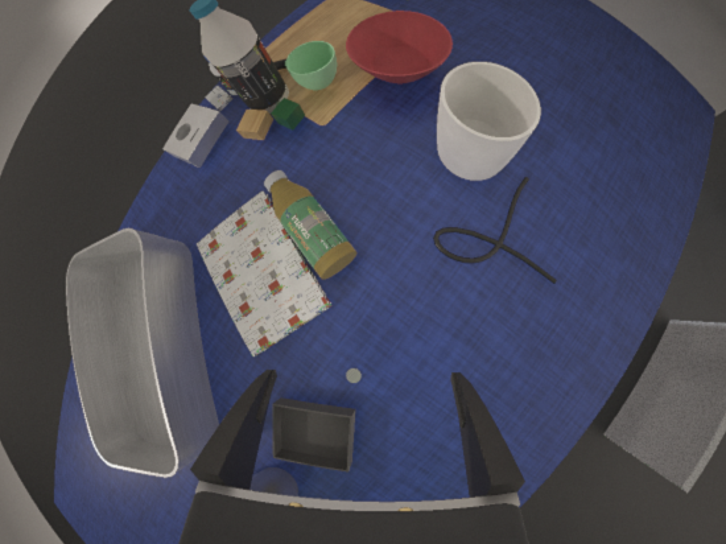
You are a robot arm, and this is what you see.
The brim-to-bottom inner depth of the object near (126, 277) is 4.0 in.
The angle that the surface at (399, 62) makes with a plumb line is 90°.
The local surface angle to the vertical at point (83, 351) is 0°.
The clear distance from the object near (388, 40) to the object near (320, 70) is 0.7 in.
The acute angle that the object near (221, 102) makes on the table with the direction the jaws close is 45°.
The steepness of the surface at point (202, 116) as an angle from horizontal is 0°.
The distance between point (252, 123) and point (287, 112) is 2.2 in.
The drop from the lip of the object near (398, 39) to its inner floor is 2.1 in.
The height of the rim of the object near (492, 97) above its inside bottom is 4.4 in.
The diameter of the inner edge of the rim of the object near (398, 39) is 5.6 in.
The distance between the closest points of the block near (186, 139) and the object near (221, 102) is 0.5 in.
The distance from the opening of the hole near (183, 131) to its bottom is 0.8 in.
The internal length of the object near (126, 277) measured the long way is 12.6 in.
